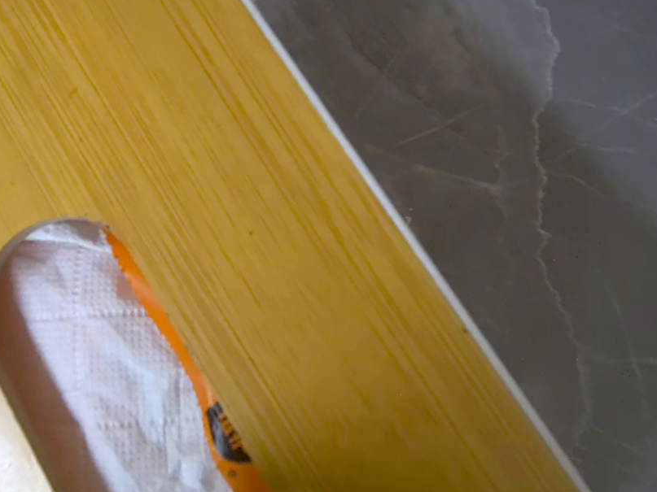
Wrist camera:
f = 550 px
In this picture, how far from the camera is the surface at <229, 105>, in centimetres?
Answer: 10.5 cm or so.
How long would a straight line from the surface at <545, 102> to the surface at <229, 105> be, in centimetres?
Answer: It comes to 13.9 cm.
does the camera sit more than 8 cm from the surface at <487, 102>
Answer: Yes
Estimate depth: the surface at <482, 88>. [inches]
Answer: Estimated at 8.1 in.
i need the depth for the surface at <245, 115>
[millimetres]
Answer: It's about 105 mm away.
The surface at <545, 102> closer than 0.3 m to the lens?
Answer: Yes
